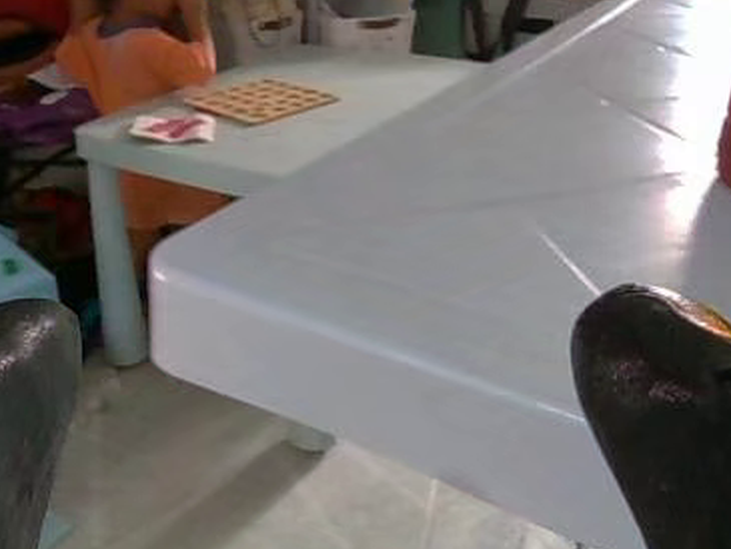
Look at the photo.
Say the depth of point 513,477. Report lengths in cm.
about 22.0 cm
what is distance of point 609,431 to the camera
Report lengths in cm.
about 9.5 cm
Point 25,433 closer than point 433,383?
yes
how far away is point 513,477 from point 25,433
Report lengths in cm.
about 16.4 cm
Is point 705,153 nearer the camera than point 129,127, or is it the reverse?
point 705,153
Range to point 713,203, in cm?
about 34.5 cm
